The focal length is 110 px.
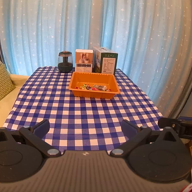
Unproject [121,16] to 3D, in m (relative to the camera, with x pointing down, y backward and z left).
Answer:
(-0.714, -0.804, -0.250)

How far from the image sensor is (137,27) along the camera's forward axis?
2.901 feet

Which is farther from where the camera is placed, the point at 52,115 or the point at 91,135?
the point at 52,115

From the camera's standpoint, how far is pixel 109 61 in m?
0.756

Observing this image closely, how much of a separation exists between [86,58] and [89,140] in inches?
23.81

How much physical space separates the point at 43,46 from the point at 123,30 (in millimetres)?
851

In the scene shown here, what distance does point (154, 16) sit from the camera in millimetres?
756

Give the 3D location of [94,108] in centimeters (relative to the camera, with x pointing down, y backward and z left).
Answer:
(6.3, -55.1, 0.9)

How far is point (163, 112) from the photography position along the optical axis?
4.455ft

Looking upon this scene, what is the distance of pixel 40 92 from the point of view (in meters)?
0.601

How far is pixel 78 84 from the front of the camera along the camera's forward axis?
0.722 metres

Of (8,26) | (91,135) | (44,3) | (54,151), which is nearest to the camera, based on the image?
(54,151)

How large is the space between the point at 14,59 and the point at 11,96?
516mm

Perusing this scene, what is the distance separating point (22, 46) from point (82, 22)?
80.2 cm

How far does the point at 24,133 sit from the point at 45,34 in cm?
121.5

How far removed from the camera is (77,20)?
89.1cm

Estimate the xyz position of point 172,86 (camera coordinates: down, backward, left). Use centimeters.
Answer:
(-11.5, -116.7, -98.0)

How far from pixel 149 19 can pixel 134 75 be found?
0.627m

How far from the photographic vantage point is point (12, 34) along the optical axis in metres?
0.910

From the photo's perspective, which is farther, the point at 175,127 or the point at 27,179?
the point at 175,127

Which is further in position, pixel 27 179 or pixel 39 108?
pixel 39 108

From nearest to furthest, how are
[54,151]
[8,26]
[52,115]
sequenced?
[54,151] → [52,115] → [8,26]

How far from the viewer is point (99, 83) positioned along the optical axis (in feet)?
2.471
